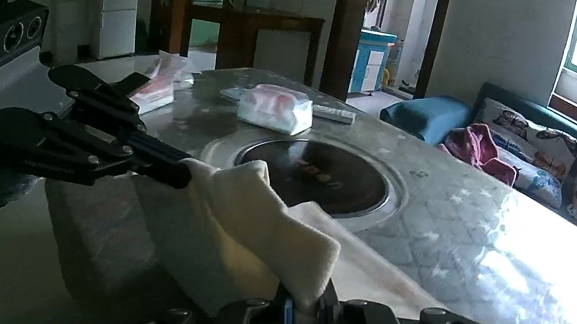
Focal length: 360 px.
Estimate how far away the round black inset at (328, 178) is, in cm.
55.5
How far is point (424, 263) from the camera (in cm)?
39.8
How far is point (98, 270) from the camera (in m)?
0.303
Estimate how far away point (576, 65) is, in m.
1.949
